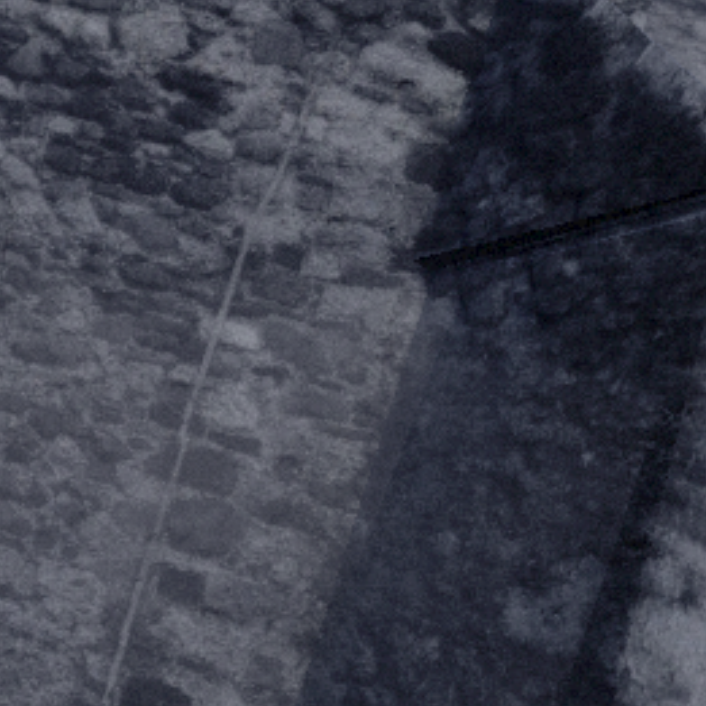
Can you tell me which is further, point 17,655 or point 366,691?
point 17,655

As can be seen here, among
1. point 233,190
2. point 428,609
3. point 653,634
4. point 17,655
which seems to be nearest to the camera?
point 653,634

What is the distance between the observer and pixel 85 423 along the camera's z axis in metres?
3.73

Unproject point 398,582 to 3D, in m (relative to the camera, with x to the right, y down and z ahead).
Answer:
(0.17, 0.87, 3.15)

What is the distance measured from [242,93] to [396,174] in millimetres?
808

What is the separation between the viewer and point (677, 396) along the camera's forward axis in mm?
2405

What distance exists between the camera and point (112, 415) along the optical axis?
147 inches

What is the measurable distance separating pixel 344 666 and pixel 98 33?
10.1 ft

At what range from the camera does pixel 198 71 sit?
13.5ft

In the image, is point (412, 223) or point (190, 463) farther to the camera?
point (412, 223)

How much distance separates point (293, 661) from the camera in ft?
11.4

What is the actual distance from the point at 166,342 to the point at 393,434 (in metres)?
1.08

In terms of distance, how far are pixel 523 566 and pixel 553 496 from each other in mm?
237

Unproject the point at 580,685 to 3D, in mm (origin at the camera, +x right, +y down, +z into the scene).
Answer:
(620, 919, 2305)

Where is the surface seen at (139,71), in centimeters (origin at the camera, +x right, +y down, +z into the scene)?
(-99, -127, 413)

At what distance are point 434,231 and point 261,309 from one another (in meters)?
0.82

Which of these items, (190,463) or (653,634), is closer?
(653,634)

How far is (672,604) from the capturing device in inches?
91.8

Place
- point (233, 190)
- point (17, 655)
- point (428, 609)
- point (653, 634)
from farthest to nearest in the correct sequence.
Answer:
1. point (233, 190)
2. point (17, 655)
3. point (428, 609)
4. point (653, 634)

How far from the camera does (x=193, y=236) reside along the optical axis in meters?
3.93

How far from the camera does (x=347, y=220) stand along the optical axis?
12.9 feet

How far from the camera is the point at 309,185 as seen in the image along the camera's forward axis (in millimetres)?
3977

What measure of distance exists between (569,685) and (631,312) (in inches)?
43.9
